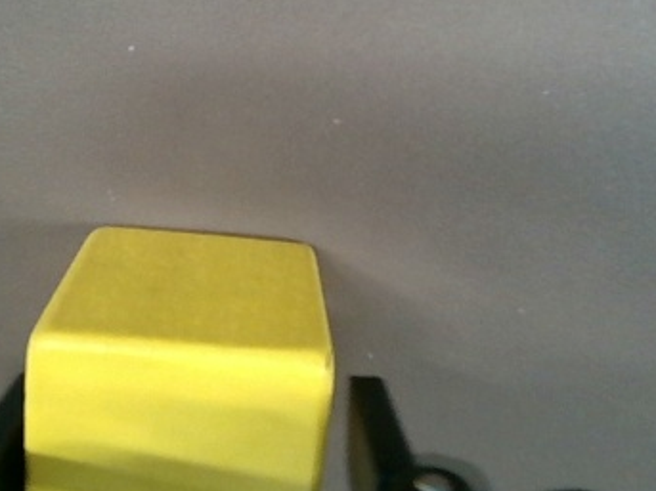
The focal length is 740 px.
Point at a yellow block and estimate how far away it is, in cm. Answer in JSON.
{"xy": [180, 371], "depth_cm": 11.9}
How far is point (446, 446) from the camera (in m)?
0.177
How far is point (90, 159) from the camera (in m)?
0.161
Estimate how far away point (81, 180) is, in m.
0.163
